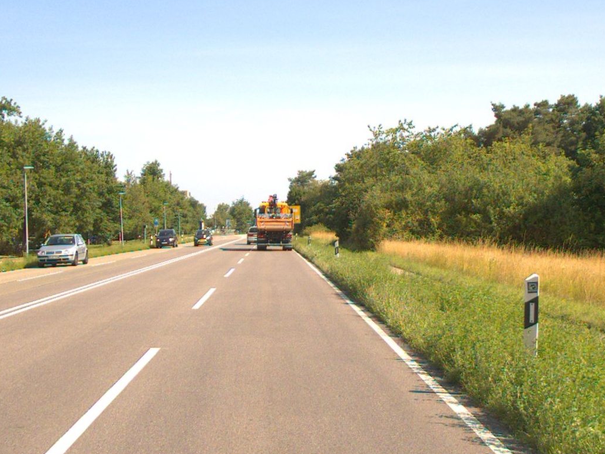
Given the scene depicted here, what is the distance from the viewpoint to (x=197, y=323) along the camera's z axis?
50.0ft

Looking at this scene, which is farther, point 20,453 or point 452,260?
point 452,260

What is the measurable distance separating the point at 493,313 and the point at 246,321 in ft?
16.3

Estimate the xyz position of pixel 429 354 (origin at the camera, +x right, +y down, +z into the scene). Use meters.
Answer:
(1.52, 1.45, 11.39)

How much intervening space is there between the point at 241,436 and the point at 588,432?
2.48m

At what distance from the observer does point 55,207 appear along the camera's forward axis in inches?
3002

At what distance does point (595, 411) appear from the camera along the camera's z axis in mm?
6435

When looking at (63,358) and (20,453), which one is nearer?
(20,453)

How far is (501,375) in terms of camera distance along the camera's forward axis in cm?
841

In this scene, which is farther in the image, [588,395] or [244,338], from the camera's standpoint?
[244,338]

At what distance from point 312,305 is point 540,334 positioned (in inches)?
384

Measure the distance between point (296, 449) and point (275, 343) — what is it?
617 centimetres

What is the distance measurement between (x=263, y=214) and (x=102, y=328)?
54.9m

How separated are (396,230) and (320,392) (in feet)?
157

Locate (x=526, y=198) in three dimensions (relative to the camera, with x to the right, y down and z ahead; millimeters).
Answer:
(12400, -1483, 52876)

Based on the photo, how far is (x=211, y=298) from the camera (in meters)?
20.9

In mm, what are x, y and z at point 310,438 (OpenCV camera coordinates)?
(53, 1479, 6974)

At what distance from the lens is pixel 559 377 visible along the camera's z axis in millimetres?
7119

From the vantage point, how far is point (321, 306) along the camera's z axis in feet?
61.6

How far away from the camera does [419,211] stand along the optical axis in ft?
188

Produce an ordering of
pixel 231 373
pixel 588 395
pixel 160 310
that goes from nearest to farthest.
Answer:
1. pixel 588 395
2. pixel 231 373
3. pixel 160 310

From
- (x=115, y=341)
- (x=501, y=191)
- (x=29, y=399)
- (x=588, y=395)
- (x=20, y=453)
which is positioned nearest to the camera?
(x=20, y=453)

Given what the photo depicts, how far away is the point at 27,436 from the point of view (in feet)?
23.3
